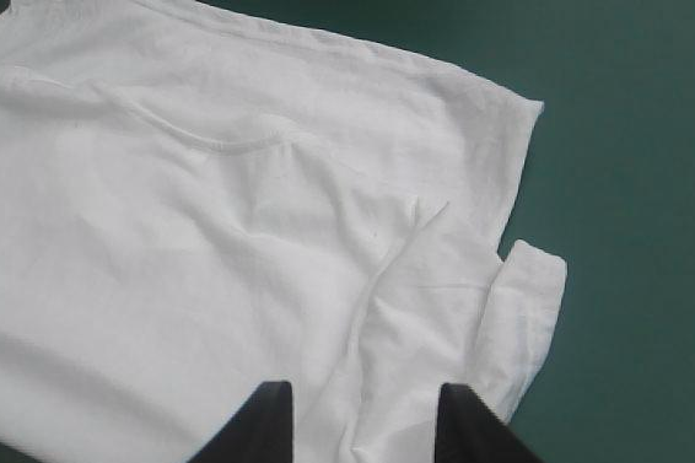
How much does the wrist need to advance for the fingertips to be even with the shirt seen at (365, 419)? 0.178 m
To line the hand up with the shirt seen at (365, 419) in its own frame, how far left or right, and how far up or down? right 0.003 m, then down 0.123 m
